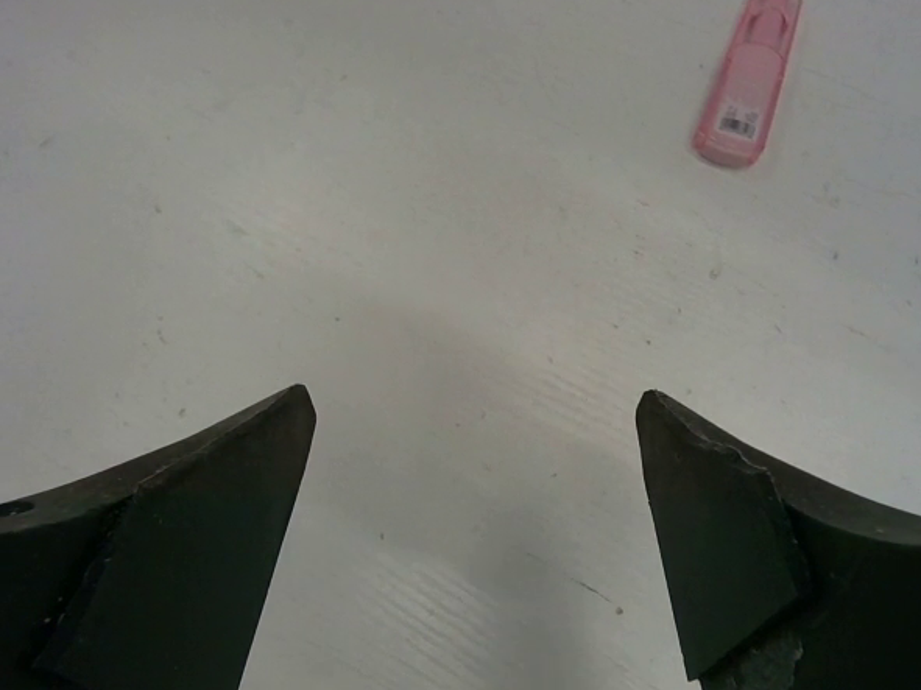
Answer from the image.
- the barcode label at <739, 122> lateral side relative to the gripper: Right.
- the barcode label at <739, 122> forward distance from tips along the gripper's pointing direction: 13.5 cm.
